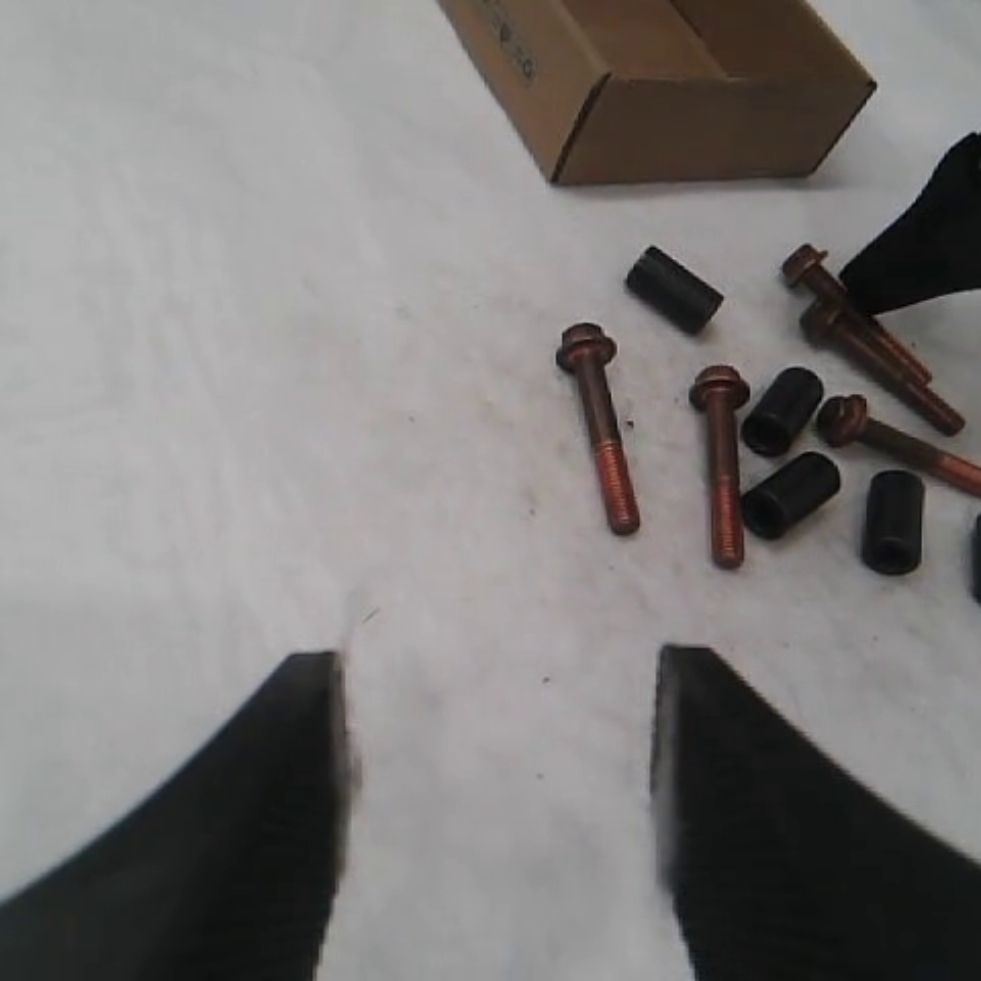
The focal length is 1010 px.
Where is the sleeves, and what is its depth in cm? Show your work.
Position in the image: (781, 409)
Endpoints: (761, 395), (805, 428)
Apparent size = √((805 - 761)² + (428 - 395)²) = 55 px
Actual size ≈ 1.8 cm
Depth = focal length × actual size / apparent size = 1010 × 1.8 / 55 = 33.1 cm
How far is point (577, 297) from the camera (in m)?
0.360
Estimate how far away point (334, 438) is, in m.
0.285
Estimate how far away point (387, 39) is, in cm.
41.1
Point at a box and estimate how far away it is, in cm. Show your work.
Position in the image: (697, 123)
Endpoints: (491, 92), (871, 92)
Apparent size = 871 - 491 = 380 px
Actual size ≈ 16.3 cm
Depth = focal length × actual size / apparent size = 1010 × 16.3 / 380 = 43.3 cm
